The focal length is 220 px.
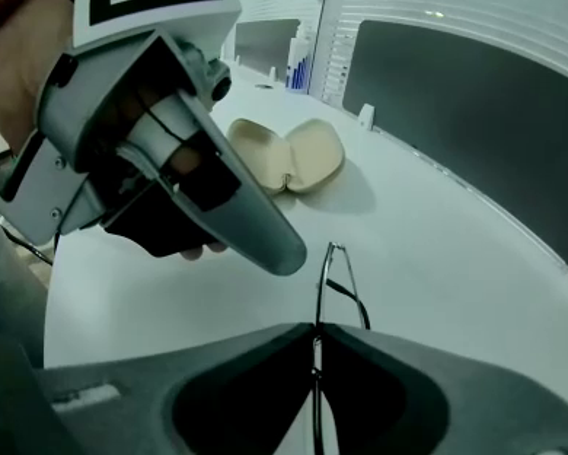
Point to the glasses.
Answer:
(334, 276)

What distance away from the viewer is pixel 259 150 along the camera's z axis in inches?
12.31

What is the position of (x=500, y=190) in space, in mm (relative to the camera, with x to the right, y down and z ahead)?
(361, -58, 261)

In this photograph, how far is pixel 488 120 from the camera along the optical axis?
0.24m

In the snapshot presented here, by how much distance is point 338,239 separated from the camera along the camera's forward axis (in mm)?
211

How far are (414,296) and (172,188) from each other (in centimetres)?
19.3

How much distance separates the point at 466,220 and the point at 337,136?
224 millimetres

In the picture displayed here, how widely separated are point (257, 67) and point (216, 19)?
1.15 meters

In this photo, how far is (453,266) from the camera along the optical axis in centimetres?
19.2

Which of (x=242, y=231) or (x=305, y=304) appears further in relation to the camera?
(x=305, y=304)

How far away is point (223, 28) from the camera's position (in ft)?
0.25

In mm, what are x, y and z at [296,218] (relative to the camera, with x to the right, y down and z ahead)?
(13, -10, 230)

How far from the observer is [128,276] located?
16.6 cm

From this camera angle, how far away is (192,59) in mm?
76

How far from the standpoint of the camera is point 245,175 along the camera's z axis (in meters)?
0.09

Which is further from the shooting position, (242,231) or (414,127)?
(414,127)

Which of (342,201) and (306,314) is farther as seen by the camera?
(342,201)

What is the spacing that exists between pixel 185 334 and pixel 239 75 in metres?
1.06
